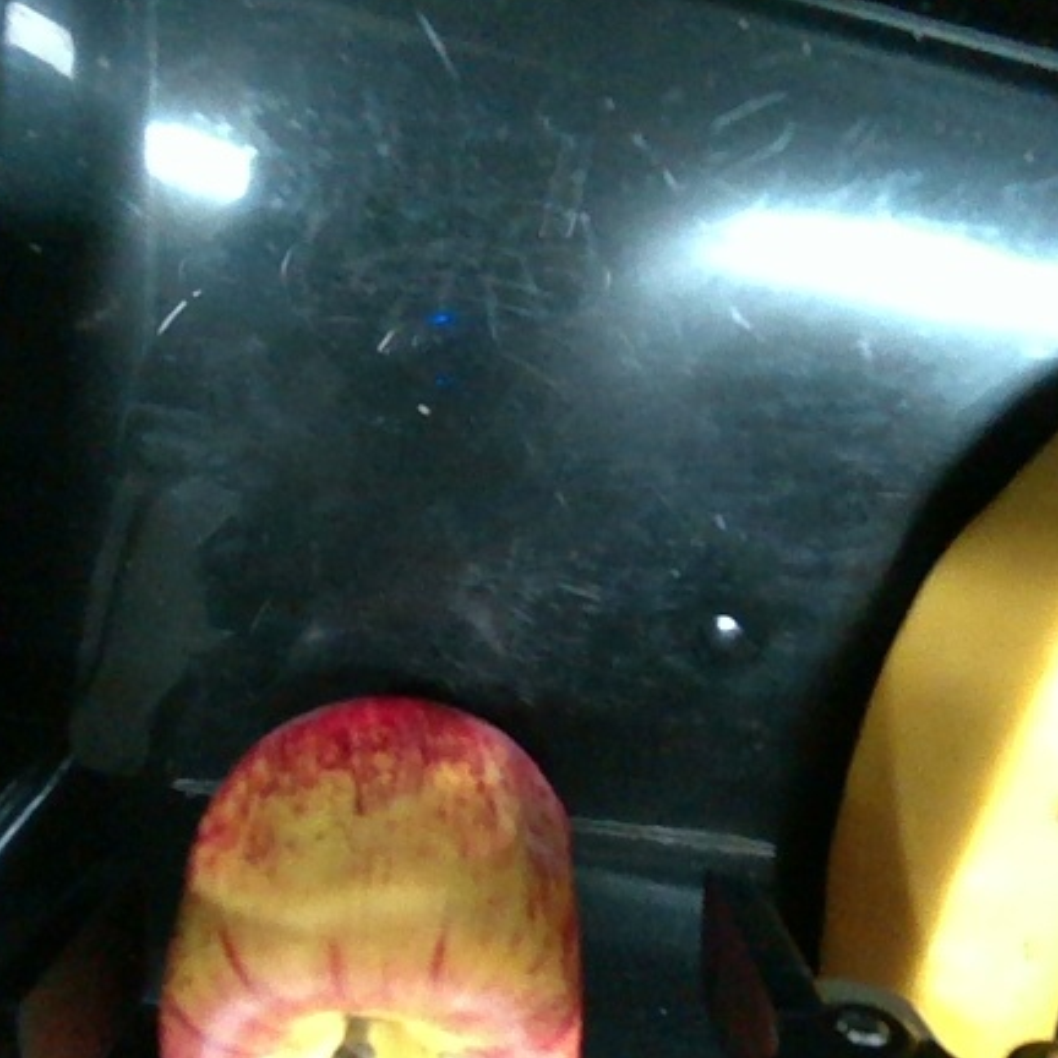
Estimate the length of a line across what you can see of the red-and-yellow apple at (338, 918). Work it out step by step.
Actual size ≈ 5.8 cm
Opposite edges: (177, 918), (579, 918)
Apparent size = 579 − 177 = 402 px
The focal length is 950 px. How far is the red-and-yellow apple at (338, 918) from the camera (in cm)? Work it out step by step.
Distance from the camera = focal length × actual size / apparent size = 950 × 5.8 / 402 = 13.7 cm
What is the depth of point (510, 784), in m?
0.151
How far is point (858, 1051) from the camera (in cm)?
10.2
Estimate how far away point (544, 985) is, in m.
0.129
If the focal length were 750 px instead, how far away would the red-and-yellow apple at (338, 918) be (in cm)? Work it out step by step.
Distance from the camera = focal length × actual size / apparent size = 750 × 5.8 / 402 = 10.8 cm
